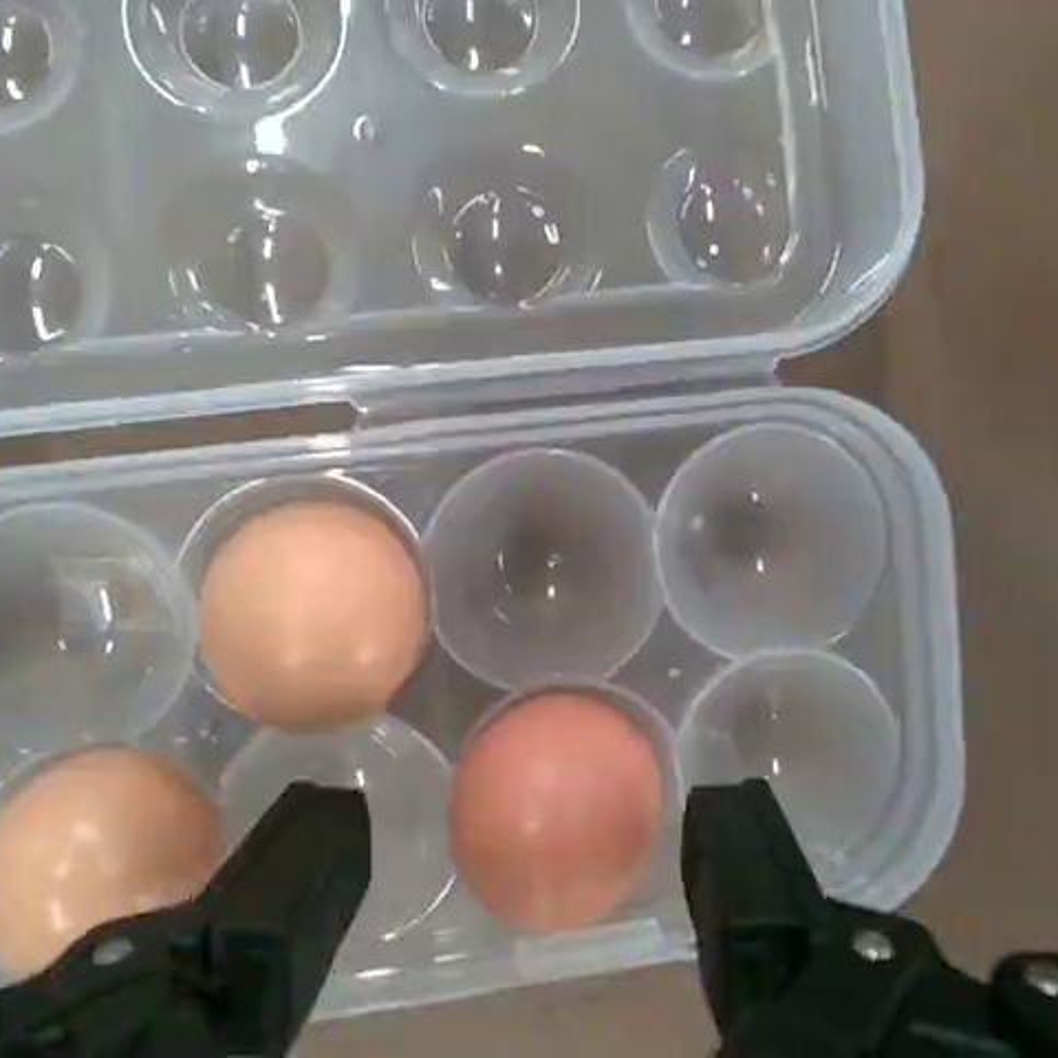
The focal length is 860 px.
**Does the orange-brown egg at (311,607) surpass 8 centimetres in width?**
no

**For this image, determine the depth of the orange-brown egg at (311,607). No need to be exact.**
That's 0.15 metres.

